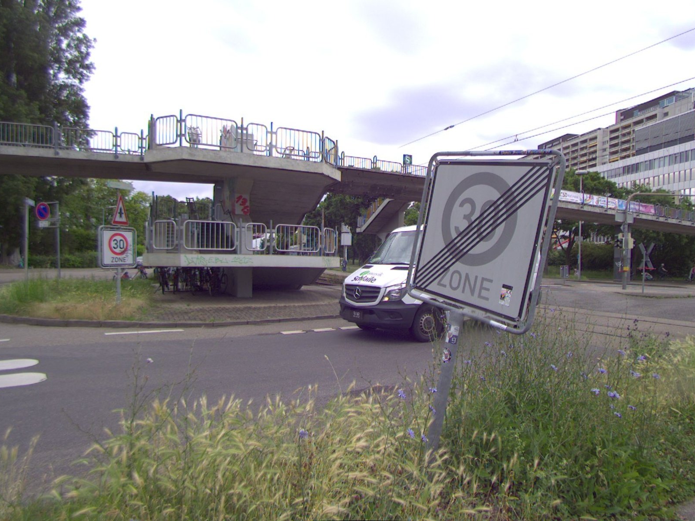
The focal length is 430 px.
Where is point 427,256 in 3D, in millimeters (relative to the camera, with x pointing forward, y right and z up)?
(2683, 504, 26)

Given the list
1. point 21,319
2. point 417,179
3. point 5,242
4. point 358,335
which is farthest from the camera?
point 5,242

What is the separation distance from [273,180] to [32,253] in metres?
34.2

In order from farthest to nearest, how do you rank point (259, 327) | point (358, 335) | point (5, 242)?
1. point (5, 242)
2. point (259, 327)
3. point (358, 335)

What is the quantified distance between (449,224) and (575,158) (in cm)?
75

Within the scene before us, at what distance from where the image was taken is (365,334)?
27.7ft

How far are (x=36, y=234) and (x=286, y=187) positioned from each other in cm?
3826

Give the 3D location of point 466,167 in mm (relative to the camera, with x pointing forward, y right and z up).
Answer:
(2475, 698, 522)

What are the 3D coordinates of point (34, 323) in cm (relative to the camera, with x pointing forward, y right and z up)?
(939, -668, -130)

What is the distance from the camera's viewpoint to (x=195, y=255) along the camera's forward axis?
477 inches

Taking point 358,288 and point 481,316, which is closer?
point 358,288

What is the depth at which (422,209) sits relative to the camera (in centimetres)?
272

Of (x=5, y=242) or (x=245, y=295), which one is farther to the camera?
(x=5, y=242)

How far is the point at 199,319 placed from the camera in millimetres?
9867

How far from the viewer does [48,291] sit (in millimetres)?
11782

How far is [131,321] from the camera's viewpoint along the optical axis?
9.57m

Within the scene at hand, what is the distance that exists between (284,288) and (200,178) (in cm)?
870

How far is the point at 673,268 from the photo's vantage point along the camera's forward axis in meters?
54.6

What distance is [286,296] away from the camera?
14.5 metres

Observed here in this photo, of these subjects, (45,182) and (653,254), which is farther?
(653,254)

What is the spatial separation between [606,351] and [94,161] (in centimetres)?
2101

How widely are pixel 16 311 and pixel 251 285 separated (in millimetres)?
8439

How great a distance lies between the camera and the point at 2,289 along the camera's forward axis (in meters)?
11.2
